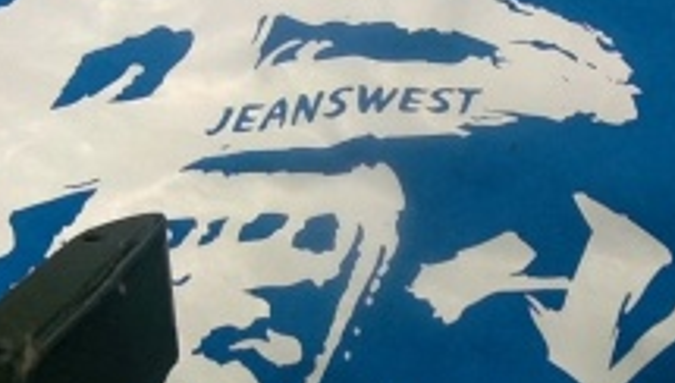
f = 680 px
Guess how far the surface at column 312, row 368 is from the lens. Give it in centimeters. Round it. Maybe 11 cm.
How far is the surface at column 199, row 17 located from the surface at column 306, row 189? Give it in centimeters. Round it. 6 cm
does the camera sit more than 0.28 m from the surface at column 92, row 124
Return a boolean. False
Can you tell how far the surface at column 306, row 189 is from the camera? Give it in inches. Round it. 5 in.
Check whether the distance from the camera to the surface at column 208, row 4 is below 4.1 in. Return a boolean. False
